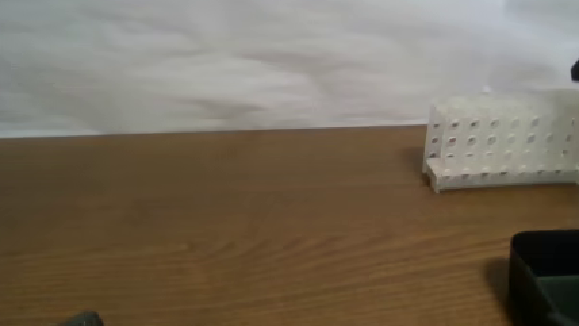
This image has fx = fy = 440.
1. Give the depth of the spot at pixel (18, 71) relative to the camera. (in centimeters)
60.6 cm
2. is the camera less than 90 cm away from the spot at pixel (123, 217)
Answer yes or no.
yes
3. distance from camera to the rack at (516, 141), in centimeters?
45.0 cm
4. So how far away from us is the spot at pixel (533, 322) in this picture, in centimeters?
28.7 cm
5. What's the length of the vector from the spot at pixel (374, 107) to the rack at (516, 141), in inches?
8.8 in
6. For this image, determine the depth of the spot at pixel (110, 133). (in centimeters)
64.6 cm
